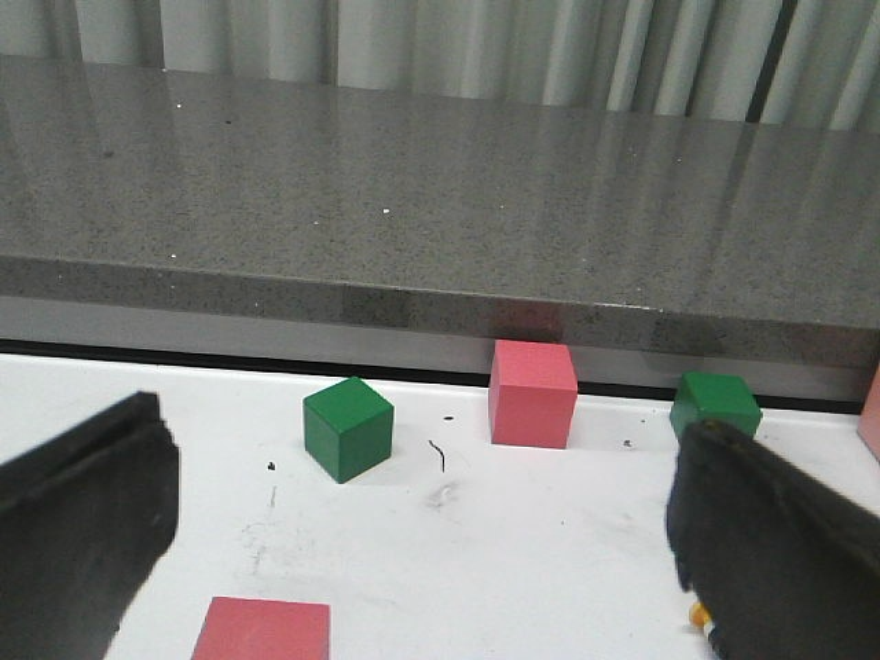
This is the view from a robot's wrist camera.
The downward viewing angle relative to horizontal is 33°.
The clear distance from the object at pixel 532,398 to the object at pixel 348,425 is 78 millimeters.
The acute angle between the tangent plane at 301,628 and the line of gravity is 72°.
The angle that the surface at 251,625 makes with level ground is 5°.
